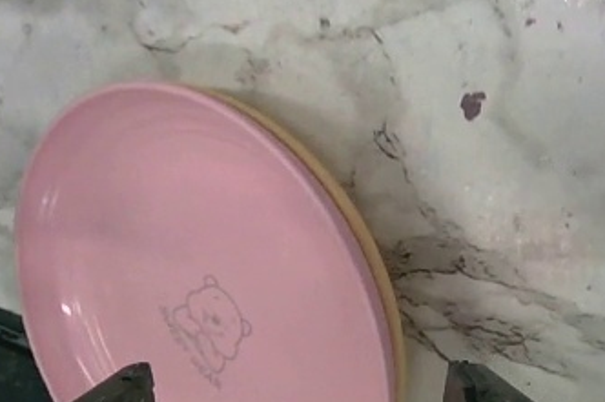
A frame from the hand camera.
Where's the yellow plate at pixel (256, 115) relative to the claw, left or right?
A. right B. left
B
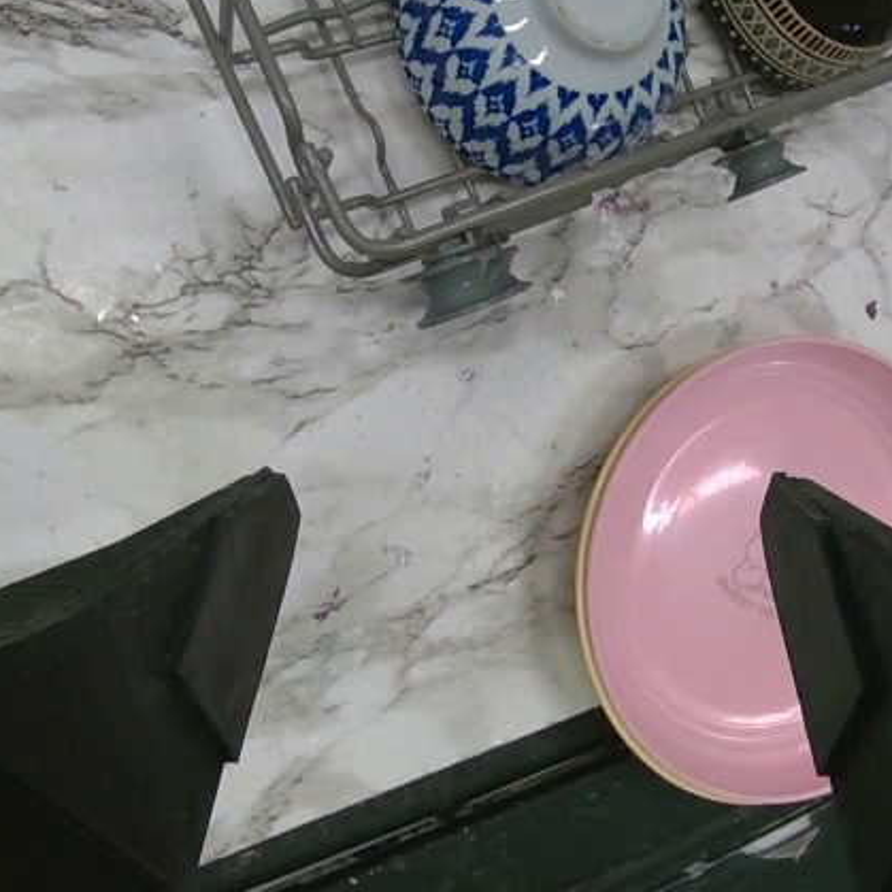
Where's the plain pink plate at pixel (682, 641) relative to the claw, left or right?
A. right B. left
A
